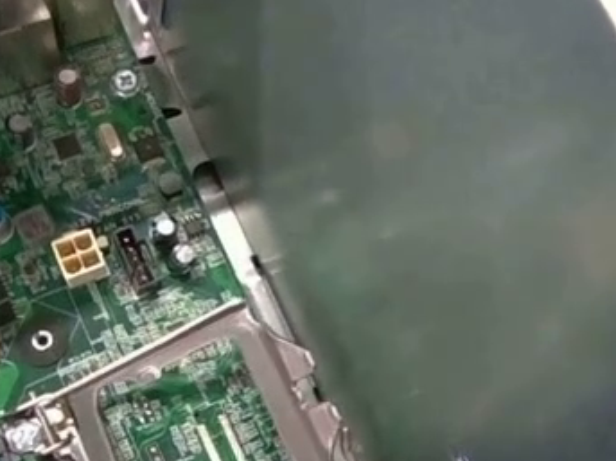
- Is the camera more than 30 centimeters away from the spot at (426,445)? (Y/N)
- N
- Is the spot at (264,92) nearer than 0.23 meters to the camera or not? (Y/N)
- Y
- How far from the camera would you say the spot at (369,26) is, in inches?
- roughly 3.7 inches
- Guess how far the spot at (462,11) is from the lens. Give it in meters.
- roughly 0.074 meters
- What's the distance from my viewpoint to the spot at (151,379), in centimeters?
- roughly 17.7 centimeters
